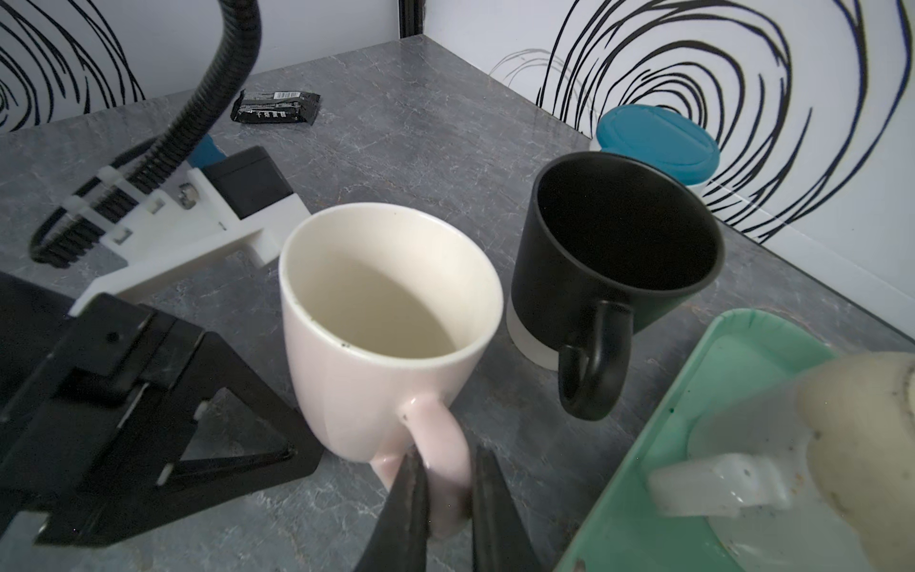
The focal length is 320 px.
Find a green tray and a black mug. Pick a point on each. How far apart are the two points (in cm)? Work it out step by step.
Green tray: at (754, 350), depth ≈ 23.1 cm
Black mug: at (621, 249), depth ≈ 18.8 cm
Offset across the image ≈ 13.6 cm
Depth offset = 23.1 − 18.8 = 4.3 cm
Distance = √(offset across the image² + depth offset²) = √(13.6² + 4.3²) = 14.3 cm
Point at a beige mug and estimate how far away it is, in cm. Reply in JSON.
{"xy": [408, 263], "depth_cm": 13.6}
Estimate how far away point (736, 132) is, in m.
0.311
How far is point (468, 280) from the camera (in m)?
0.126
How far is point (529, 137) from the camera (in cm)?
36.8
